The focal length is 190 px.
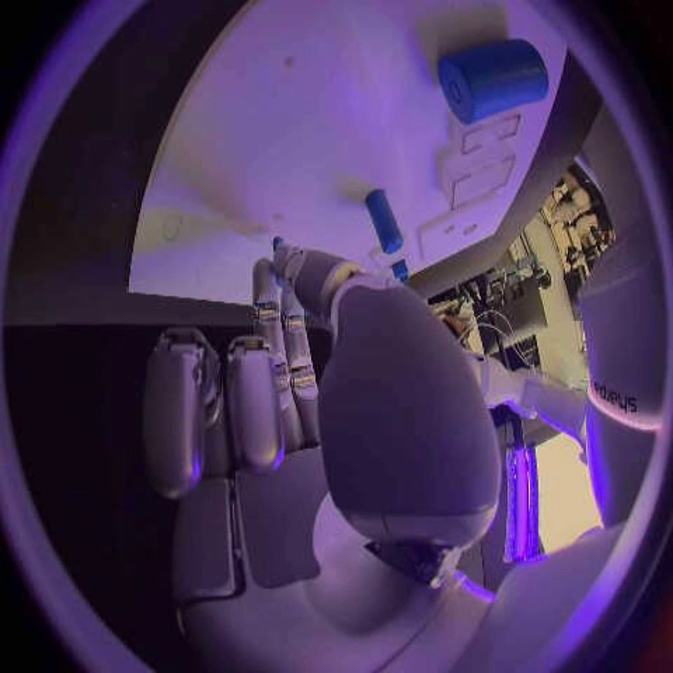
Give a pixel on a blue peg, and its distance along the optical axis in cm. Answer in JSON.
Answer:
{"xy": [383, 220], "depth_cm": 11.7}

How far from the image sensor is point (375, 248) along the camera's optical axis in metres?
0.22

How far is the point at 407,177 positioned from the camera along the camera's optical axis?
126 millimetres

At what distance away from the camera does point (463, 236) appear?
0.24 meters

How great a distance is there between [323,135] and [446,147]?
97 mm

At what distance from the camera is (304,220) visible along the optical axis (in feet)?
0.47

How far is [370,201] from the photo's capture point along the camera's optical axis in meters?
0.12

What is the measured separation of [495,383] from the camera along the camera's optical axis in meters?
0.35

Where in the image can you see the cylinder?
(491, 77)

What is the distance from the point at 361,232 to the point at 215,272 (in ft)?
0.49

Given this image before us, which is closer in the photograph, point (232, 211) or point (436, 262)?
point (232, 211)

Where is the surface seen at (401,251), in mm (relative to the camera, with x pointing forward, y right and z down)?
(239, 95, -92)

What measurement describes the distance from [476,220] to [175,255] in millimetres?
346

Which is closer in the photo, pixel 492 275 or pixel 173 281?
pixel 173 281

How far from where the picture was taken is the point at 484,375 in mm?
350

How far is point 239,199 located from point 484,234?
378mm

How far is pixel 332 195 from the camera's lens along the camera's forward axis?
0.423 feet

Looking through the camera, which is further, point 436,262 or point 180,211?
point 436,262

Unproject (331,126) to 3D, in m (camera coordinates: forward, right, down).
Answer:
(0.080, 0.000, -0.092)
